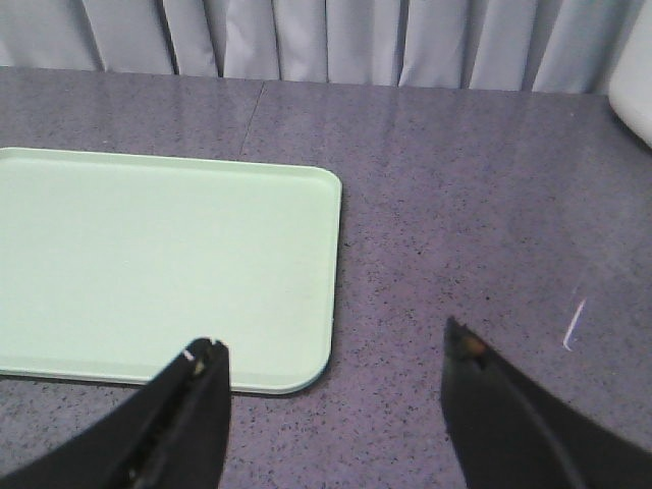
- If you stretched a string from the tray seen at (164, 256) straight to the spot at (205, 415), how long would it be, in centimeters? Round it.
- 34 cm
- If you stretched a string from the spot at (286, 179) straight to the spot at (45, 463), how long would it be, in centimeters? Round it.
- 46 cm
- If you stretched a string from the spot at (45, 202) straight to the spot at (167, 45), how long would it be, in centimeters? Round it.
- 33 cm
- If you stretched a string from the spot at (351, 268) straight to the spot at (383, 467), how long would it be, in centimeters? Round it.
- 17 cm
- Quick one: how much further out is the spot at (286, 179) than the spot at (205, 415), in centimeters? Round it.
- 42 cm
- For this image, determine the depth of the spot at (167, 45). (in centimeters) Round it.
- 71 cm
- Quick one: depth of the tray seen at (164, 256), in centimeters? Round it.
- 42 cm
